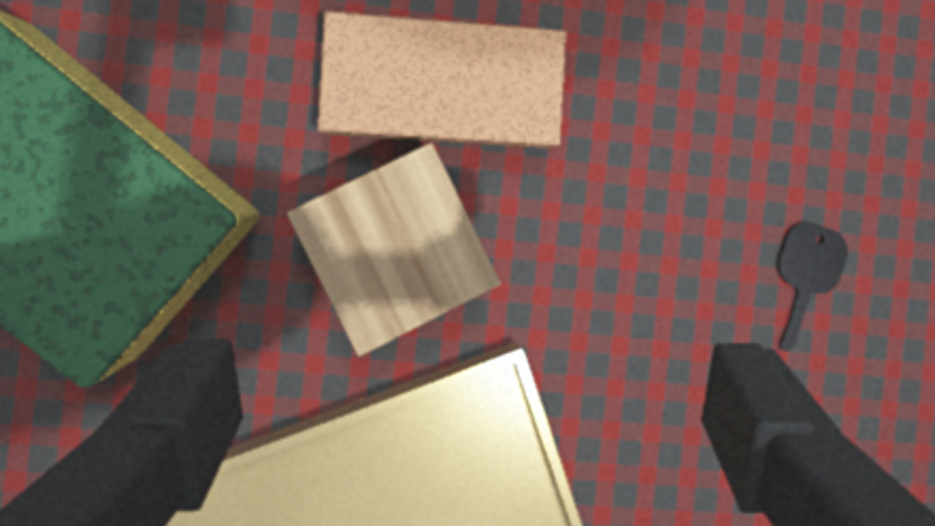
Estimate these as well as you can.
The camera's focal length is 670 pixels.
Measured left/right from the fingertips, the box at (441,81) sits 1.3 centimetres left.
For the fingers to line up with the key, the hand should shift 13.7 centimetres right.
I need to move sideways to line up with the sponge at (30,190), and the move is 14.1 centimetres left.
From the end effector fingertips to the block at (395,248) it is 11.2 centimetres.
